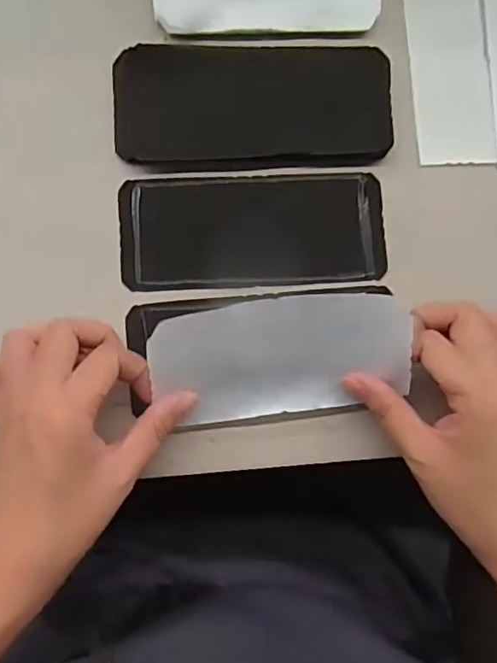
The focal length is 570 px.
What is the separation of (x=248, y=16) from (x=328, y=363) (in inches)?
9.01

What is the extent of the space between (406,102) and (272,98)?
9.0 centimetres

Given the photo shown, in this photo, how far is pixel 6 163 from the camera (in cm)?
34.9

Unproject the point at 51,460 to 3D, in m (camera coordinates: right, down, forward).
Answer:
(-0.095, 0.062, 0.274)

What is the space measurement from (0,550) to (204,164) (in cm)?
24.5

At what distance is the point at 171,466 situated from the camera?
1.118 ft

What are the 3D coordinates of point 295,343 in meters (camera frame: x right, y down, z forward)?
(0.027, 0.006, 0.323)

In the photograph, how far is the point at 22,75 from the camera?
35.1cm

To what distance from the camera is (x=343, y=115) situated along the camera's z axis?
0.36m

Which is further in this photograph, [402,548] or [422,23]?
[402,548]

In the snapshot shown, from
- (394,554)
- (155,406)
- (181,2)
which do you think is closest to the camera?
(155,406)

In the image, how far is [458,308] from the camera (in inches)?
12.91

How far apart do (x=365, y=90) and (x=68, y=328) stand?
0.775 ft

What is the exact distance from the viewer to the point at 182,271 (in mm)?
490

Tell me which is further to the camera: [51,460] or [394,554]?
[394,554]

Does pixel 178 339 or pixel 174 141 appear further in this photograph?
pixel 174 141

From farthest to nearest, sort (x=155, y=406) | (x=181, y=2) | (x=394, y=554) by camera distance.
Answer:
(x=394, y=554) → (x=181, y=2) → (x=155, y=406)

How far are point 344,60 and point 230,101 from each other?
0.258 ft

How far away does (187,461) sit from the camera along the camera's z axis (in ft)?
1.12

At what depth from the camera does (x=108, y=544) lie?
14.78 inches

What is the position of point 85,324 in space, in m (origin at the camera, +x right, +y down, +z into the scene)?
(-0.091, -0.004, 0.314)

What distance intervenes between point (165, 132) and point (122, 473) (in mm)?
207

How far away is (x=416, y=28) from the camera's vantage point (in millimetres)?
374
